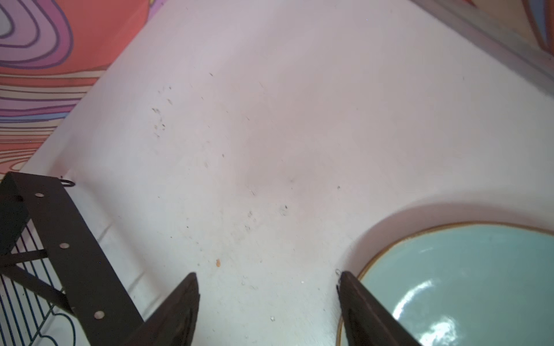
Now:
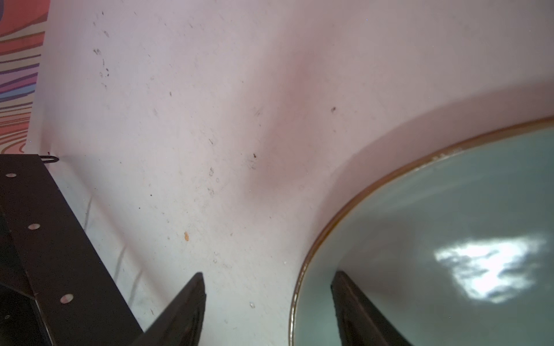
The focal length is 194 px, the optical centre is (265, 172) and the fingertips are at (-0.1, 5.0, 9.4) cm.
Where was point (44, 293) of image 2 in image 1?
[79, 307]
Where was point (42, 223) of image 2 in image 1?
[70, 244]
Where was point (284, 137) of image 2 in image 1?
[308, 198]
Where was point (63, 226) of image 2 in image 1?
[88, 248]
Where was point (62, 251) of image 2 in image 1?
[89, 271]
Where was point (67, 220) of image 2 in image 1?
[90, 243]
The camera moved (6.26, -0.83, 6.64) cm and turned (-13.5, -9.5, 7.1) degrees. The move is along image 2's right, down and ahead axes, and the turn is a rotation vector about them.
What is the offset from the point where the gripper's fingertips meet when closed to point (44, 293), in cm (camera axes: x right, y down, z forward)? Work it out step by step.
In image 1: (79, 307)
Lens distortion: small
Without the rotation = (79, 307) rotated by (13.5, 9.5, -7.1) degrees = (160, 252)
Parallax in x = 160 − 44 = 116 px
Pixels from centre = 160 − 265 = -105 px
Depth = (focal length × move right − pixels from centre × move ahead) / parallax = (194 × 6.26 − (-105) × 6.64) / 116 = (1214.44 − (-697.2)) / 116 = 1911.64 / 116 = 16.5 cm
Right of the camera ≈ -18.9 cm
Down from the camera ≈ 9.6 cm
Offset = (right, down, depth) − fingertips = (-18.9, 9.6, 16.5) − (-0.1, 5.0, 9.4) = (-18.8, 4.6, 7.1) cm
Between the fingers? no
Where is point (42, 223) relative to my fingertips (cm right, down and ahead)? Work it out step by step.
In image 1: (70, 244)
Lens distortion: small
Without the rotation = (70, 244) rotated by (13.5, 9.5, -7.1) degrees = (140, 207)
Parallax in x = 140 − 42 = 98 px
Pixels from centre = 140 − 265 = -125 px
Depth = (focal length × move right − pixels from centre × move ahead) / parallax = (194 × 6.26 − (-125) × 6.64) / 98 = (1214.44 − (-830)) / 98 = 2044.44 / 98 = 20.9 cm
Right of the camera ≈ -24.0 cm
Down from the camera ≈ 5.1 cm
Offset = (right, down, depth) − fingertips = (-24.0, 5.1, 20.9) − (-0.1, 5.0, 9.4) = (-23.9, 0.1, 11.5) cm
Between the fingers? no
